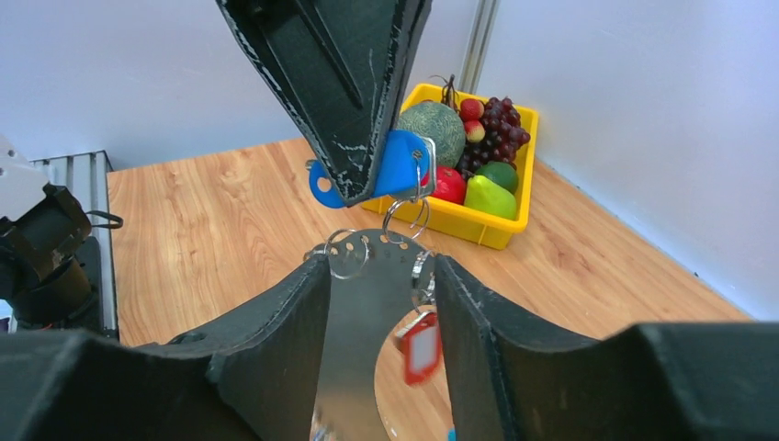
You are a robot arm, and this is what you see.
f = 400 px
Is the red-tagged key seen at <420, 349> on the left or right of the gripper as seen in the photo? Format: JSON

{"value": "right"}

